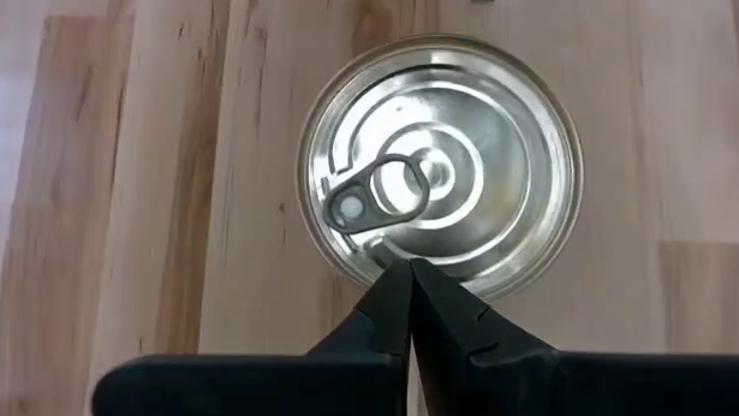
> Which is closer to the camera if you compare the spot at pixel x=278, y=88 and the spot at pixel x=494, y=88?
Of the spot at pixel x=278, y=88 and the spot at pixel x=494, y=88, nearest the camera position is the spot at pixel x=494, y=88.
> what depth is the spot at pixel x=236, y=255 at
The spot at pixel x=236, y=255 appears at a camera distance of 0.161 m.
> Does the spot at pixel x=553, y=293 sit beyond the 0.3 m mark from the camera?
No
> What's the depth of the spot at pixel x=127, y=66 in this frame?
In camera coordinates, the spot at pixel x=127, y=66 has a depth of 0.178 m.
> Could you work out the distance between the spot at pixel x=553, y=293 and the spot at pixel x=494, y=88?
Taking depth into account, the spot at pixel x=553, y=293 and the spot at pixel x=494, y=88 are 0.082 m apart.
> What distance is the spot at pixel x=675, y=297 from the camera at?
The camera sees the spot at pixel x=675, y=297 at a depth of 0.147 m.
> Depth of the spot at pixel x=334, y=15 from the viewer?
The spot at pixel x=334, y=15 appears at a camera distance of 0.175 m.
